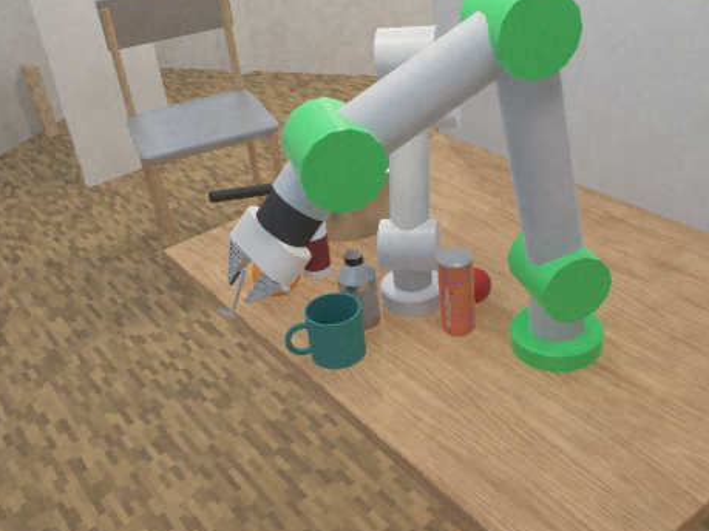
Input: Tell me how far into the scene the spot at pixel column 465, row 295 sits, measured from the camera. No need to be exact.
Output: 47in
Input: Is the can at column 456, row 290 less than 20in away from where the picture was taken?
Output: no
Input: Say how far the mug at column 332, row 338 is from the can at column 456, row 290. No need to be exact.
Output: 8in
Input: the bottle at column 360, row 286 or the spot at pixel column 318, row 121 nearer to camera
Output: the spot at pixel column 318, row 121
